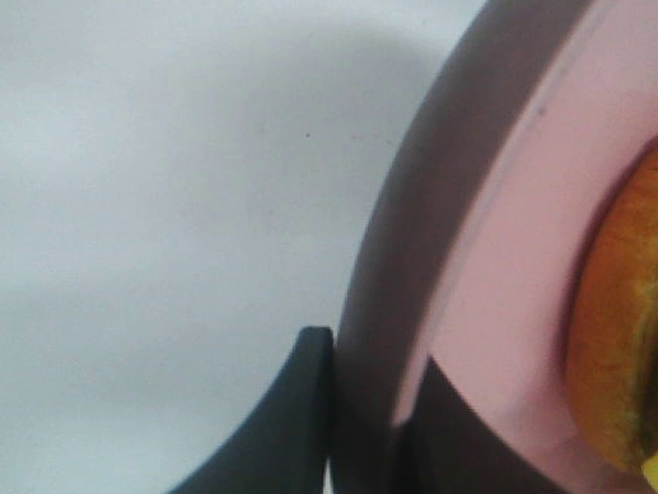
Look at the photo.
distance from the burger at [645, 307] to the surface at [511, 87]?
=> 0.081 m
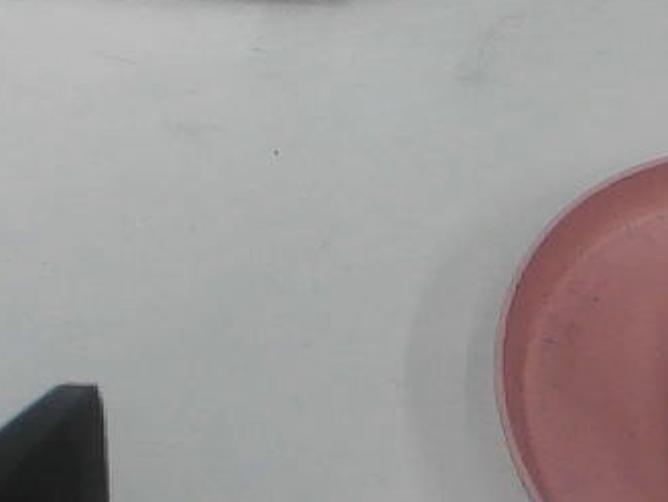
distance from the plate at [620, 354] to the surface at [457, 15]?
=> 0.217 m
